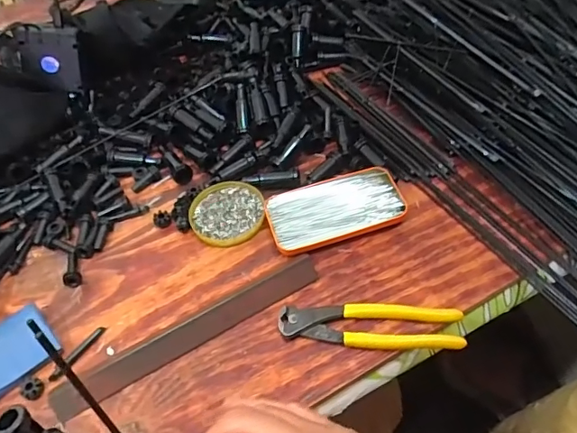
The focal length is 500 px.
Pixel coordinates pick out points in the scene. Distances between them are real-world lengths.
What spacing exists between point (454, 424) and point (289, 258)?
2.795 ft

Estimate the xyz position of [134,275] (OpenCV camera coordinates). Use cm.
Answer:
(-16.3, 6.3, 53.3)

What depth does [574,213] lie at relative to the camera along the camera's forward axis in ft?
1.71

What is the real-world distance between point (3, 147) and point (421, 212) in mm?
490

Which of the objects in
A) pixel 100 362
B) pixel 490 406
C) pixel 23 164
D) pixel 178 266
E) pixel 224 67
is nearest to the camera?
pixel 100 362

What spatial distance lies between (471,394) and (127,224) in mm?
908

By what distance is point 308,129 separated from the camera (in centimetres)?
60.9

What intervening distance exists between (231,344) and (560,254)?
1.119 feet

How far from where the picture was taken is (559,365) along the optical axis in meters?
1.10

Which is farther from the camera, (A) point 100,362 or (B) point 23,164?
(B) point 23,164

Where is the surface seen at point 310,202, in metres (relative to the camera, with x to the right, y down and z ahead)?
(0.024, -0.015, 0.549)

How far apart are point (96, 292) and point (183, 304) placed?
0.322 ft

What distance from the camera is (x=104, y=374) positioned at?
457 mm

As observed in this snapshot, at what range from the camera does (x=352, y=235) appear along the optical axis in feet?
1.72

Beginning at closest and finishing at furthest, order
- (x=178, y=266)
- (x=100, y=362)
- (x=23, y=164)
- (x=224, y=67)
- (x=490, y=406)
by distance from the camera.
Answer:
1. (x=100, y=362)
2. (x=178, y=266)
3. (x=23, y=164)
4. (x=224, y=67)
5. (x=490, y=406)

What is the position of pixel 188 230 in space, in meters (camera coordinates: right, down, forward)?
(-0.110, 0.015, 0.555)

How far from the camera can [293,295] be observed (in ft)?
1.65

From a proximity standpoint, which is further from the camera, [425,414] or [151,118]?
[425,414]

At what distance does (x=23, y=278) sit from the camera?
1.787 ft

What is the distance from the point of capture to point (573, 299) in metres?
0.47

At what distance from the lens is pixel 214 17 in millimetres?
794

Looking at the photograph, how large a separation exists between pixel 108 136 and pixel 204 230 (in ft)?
0.63
